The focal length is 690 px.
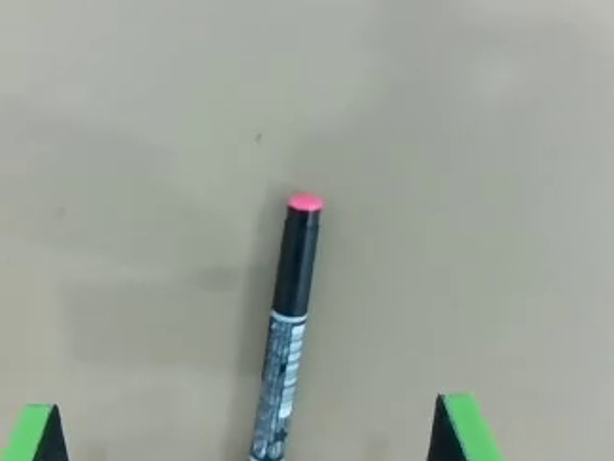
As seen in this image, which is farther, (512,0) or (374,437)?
(374,437)

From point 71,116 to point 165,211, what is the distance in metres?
0.037

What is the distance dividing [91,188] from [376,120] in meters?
0.081

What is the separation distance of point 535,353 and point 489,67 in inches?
3.69

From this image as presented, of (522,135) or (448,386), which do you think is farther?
(448,386)

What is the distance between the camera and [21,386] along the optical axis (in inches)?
8.01

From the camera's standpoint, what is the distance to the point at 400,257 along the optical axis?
200 millimetres

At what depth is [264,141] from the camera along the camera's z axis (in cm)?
18.6

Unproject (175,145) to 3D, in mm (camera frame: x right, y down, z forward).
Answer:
(-36, -23, 184)

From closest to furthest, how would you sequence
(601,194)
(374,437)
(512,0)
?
(512,0) < (601,194) < (374,437)

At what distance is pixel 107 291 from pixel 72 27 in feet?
0.251

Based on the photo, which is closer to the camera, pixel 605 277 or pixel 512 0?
pixel 512 0

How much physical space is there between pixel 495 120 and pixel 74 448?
16.8 cm

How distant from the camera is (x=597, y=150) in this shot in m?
0.195

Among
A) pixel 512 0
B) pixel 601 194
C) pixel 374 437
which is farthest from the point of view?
pixel 374 437

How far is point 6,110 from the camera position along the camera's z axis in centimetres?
17.6

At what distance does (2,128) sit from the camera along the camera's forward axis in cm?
17.7

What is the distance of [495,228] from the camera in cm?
20.0

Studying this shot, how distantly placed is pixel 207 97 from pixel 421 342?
0.098m

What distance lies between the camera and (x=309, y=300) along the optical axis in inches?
7.95

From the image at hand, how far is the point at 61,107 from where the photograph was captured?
0.177 metres

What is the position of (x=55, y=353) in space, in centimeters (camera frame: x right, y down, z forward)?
(-7.7, 3.8, 20.1)

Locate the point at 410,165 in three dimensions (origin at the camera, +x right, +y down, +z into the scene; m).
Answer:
(0.029, -0.018, 0.192)
